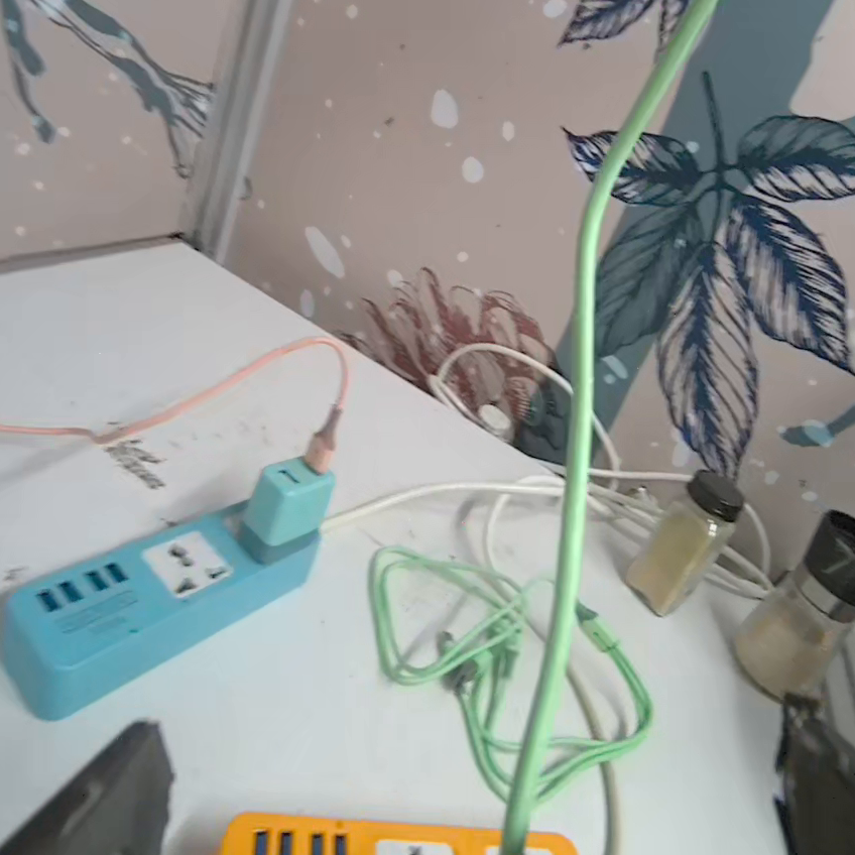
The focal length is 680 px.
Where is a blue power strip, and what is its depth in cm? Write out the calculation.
Position in the image: (134, 606)
Edges: (129, 542), (188, 648)
Apparent size = sqrt((188 - 129)**2 + (648 - 542)**2) = 121 px
True size ~ 5.8 cm
Depth = focal length * true size / apparent size = 680 * 5.8 / 121 = 32.6 cm
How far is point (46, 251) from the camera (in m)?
0.635
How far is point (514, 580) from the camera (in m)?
0.498
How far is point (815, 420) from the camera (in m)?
0.636
